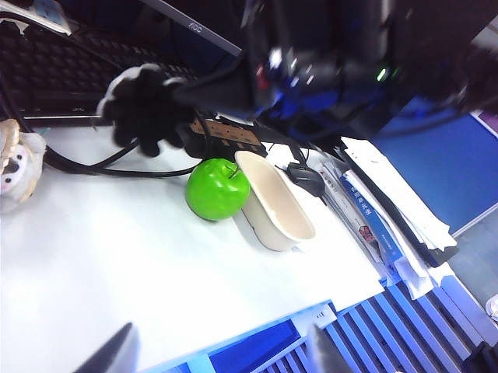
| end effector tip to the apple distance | 34.6 cm |
